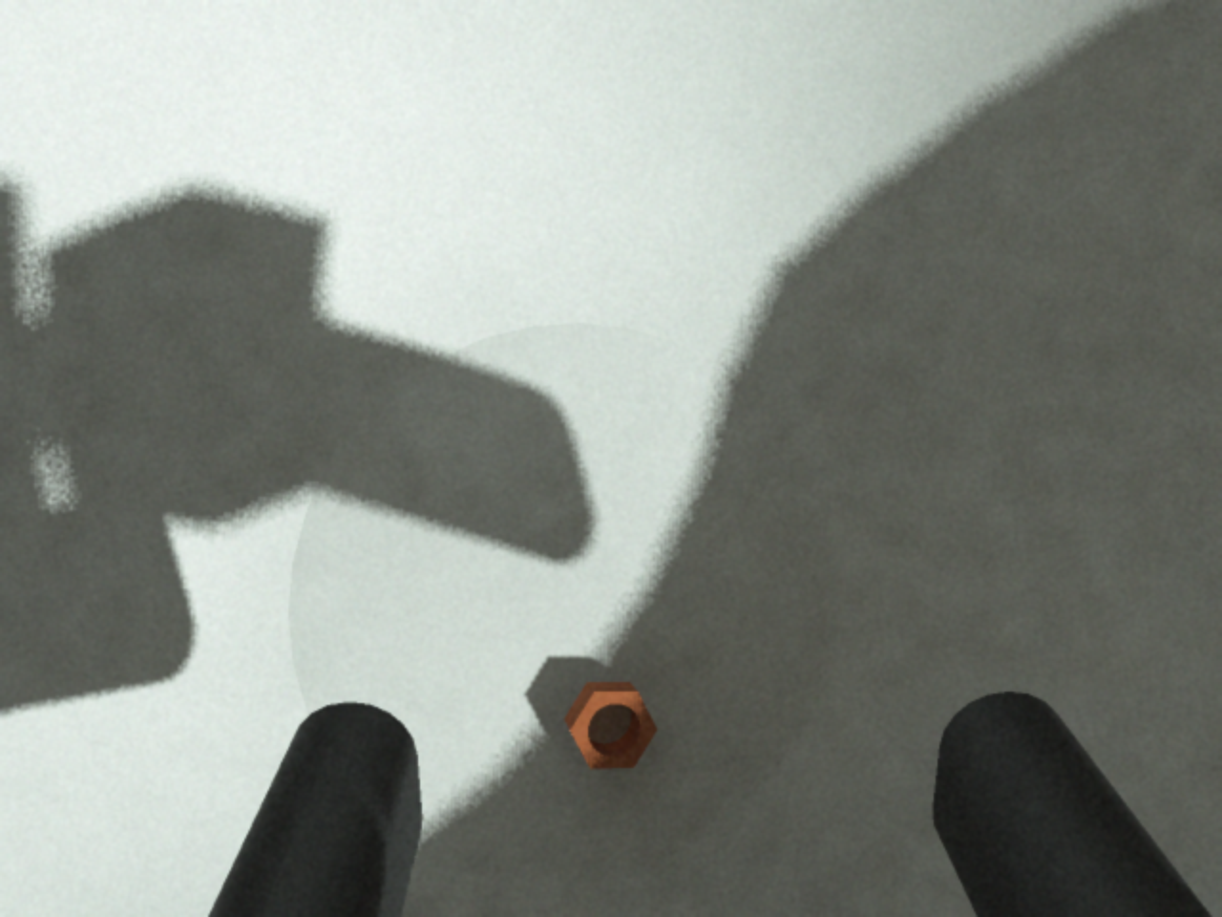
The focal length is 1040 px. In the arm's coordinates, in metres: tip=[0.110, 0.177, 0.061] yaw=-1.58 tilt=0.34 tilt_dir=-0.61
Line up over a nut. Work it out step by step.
Nut: at (629, 742)
Where the gripper would land: (616, 699)
Offset right in the picture ≈ 0.002 m
Offset up in the picture ≈ -0.006 m
Picture right, in the arm's axes = (cos(yaw), sin(yaw)) = (cos(-1.58), sin(-1.58)) = (-0.009, -1.000)
Picture up, in the arm's axes = (-sin(yaw), cos(yaw)) = (1.000, -0.009)
Move = offset right × picture right + offset up × picture up = 0.002 × (-0.009, -1.000) + (-0.006) × (1.000, -0.009) = (-0.006, -0.002) m
Target = tip + move = (0.110, 0.177) + (-0.006, -0.002) = (0.104, 0.175) m
Length of the move = √((-0.006)² + (-0.002)²) = 0.006 m
Lined up to begin with (within 0.02 m)? 0.006 < 0.02, so yes
